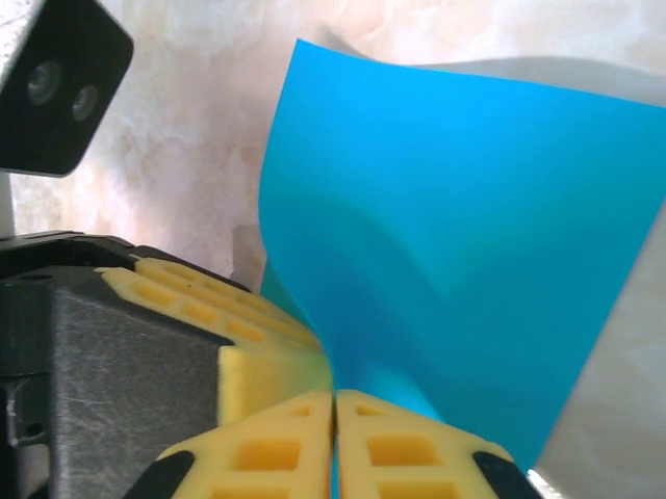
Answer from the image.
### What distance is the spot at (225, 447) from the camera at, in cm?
The camera is 6.5 cm from the spot at (225, 447).

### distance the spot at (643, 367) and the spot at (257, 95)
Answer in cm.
Estimated: 12.7 cm.

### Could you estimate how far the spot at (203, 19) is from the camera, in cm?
Depth: 15.2 cm.

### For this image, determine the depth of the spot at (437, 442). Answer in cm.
It's about 6.7 cm away.

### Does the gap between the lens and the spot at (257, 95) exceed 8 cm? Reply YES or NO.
YES

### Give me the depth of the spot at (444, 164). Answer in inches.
The camera is 3.8 in from the spot at (444, 164).

